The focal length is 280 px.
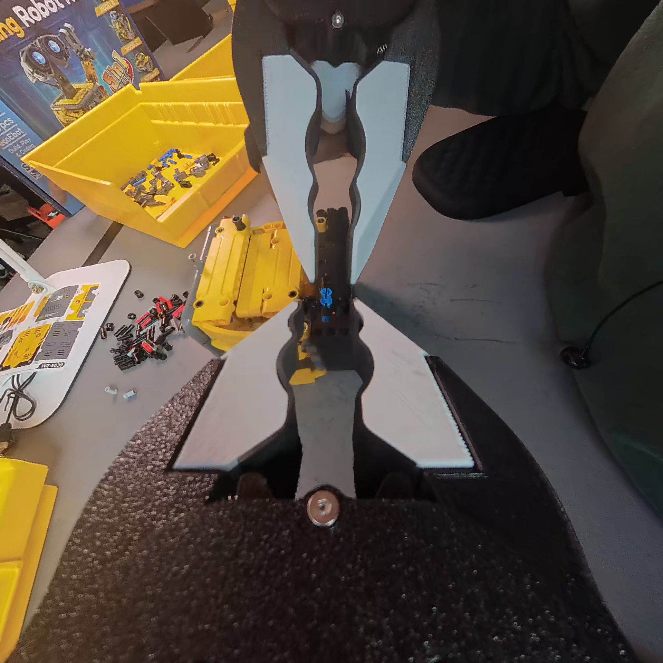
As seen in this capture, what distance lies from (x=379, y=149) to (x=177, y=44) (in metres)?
0.977

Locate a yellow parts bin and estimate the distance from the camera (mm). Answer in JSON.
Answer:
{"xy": [89, 165], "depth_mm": 455}

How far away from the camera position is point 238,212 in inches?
15.09

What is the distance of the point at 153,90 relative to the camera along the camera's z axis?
1.449 ft

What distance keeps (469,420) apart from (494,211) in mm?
265

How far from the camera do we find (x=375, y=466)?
0.074 m

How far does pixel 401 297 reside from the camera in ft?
0.823

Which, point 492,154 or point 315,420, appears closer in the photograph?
point 315,420

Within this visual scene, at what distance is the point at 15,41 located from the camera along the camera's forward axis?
390 millimetres

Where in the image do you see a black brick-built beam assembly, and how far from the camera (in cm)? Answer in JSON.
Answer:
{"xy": [332, 251], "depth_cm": 17.4}

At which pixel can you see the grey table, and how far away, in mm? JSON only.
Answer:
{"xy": [448, 287], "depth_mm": 244}

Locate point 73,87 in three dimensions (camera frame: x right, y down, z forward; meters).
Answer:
(-0.416, -0.393, 0.448)

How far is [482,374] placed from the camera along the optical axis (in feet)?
0.659

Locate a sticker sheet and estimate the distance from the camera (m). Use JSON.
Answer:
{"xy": [39, 323], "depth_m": 0.344}

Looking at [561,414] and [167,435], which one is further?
[561,414]

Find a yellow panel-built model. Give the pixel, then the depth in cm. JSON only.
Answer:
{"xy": [247, 272], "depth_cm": 18.9}

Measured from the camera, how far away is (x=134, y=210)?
324 mm

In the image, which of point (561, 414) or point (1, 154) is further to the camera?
point (1, 154)

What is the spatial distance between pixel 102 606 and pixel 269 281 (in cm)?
16.0

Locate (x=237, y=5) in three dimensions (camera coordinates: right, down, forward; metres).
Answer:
(-0.041, -0.141, 0.120)

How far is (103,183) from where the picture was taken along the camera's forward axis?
0.939ft

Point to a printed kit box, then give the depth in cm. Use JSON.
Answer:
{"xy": [68, 54], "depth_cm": 43.2}

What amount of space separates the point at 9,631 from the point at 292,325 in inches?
11.10
